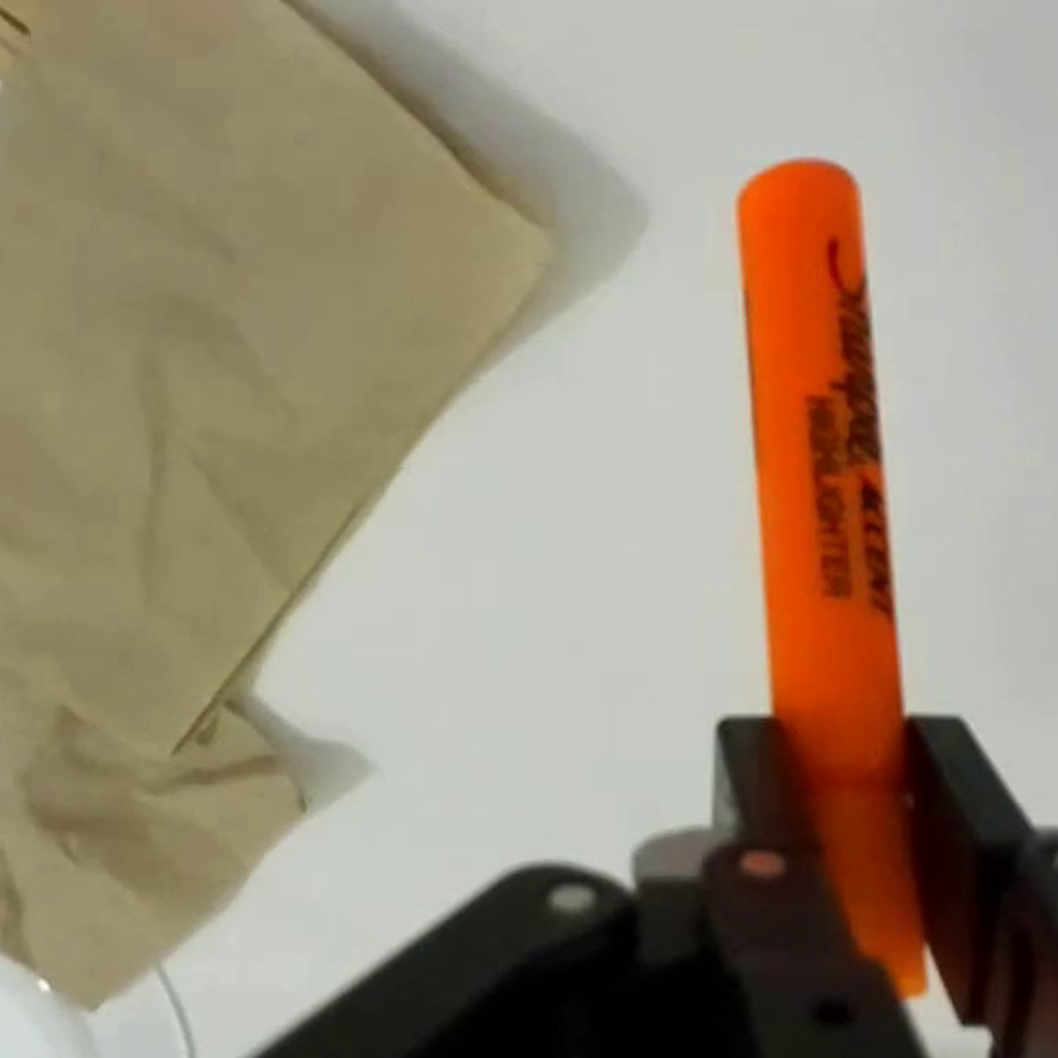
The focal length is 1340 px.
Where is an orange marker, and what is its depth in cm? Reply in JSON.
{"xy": [825, 544], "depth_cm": 16.2}
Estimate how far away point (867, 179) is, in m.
0.269
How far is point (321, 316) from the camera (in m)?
0.279
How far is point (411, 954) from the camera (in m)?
0.111
